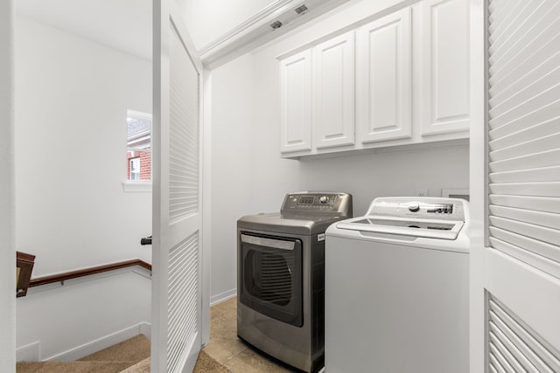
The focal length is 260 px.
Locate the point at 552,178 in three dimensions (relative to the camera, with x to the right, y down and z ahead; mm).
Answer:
(477, -14, 455)

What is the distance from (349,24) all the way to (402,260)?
178cm

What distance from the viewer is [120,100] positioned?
2729 millimetres

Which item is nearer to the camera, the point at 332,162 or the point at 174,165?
the point at 174,165

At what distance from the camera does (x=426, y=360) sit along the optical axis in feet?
3.54

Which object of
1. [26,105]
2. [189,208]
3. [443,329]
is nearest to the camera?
[443,329]

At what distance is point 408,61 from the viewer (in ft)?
5.33

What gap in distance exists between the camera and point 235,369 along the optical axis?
1589 millimetres

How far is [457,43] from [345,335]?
1.69 metres

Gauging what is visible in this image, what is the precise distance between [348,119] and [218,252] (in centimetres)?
173

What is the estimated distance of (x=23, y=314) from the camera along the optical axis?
2.13 meters

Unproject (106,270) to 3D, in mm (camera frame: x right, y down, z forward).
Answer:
(-1717, 830, 2568)

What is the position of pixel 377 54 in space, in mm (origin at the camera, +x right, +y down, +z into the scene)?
(661, -895, 1761)

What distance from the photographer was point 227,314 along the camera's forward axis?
90.3 inches

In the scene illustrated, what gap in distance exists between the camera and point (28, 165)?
215cm

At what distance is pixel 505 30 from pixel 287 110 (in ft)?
5.68

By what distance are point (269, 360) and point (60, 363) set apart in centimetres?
170

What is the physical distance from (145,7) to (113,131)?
1.23m

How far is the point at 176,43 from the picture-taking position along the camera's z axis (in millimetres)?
1188

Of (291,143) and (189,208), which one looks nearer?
(189,208)

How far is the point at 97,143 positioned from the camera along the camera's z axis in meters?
2.57

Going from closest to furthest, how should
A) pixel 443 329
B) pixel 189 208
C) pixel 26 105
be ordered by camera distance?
pixel 443 329 → pixel 189 208 → pixel 26 105

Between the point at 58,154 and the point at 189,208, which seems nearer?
the point at 189,208
